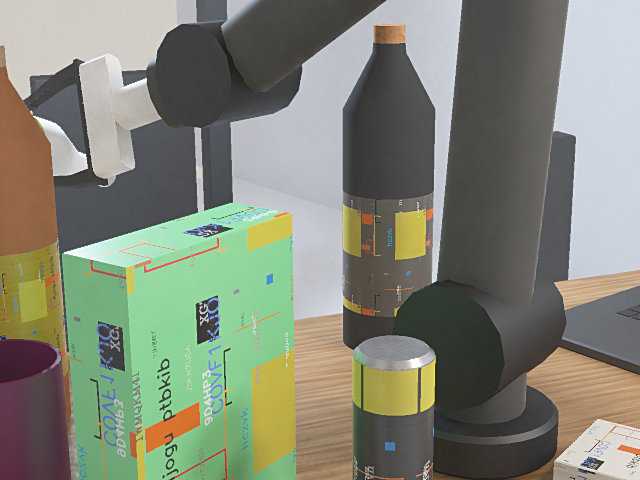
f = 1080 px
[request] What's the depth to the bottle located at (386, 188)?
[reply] 39.2 inches
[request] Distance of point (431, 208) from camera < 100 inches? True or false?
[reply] True
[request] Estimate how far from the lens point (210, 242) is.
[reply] 26.8 inches
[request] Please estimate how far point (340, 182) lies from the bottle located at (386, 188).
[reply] 146.9 inches
